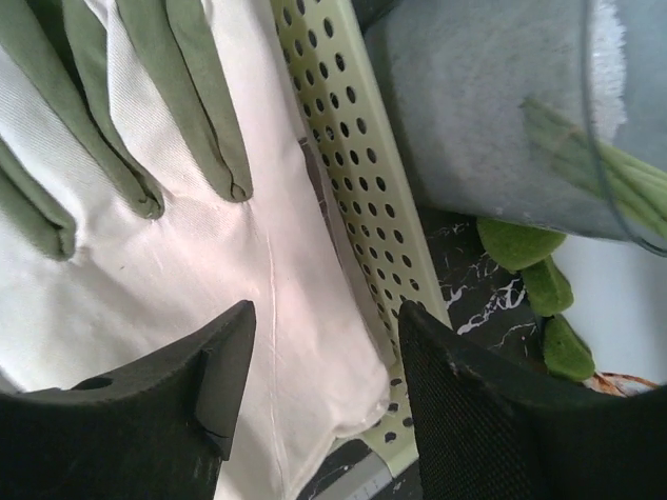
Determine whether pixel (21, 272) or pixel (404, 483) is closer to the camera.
It looks like pixel (21, 272) is nearer.
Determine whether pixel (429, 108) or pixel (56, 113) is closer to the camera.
It looks like pixel (56, 113) is nearer.
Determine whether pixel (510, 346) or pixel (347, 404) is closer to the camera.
It looks like pixel (347, 404) is nearer.
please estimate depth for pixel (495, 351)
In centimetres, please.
Close to 37.4 cm.
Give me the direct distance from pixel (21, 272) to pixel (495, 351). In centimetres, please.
That's roughly 35.5 cm.
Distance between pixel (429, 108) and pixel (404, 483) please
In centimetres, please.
Around 30.8 cm.
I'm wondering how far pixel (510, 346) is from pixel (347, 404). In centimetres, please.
~21.3 cm
